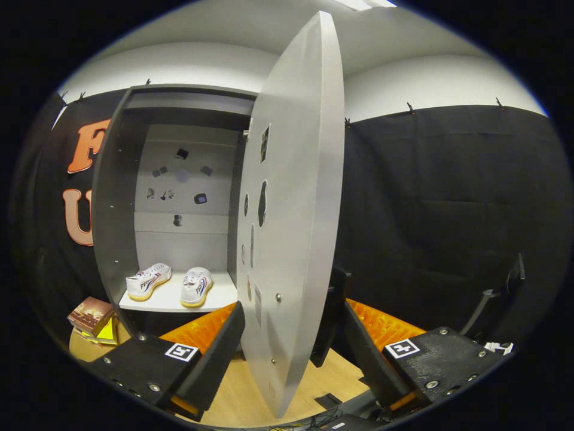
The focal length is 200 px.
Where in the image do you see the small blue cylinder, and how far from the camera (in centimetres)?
not in view

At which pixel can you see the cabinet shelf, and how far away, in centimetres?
column 168, row 301, 40.1 centimeters

